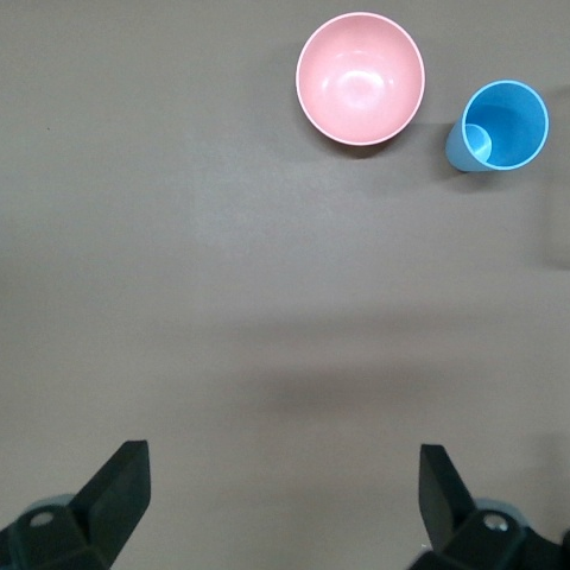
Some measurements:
The true width of the blue cup is 9cm.
Measured in 3D, the distance from the blue cup located at <499, 133> to the pink bowl located at <359, 77> is 17cm.
The distance between the lens and the blue cup is 52cm.
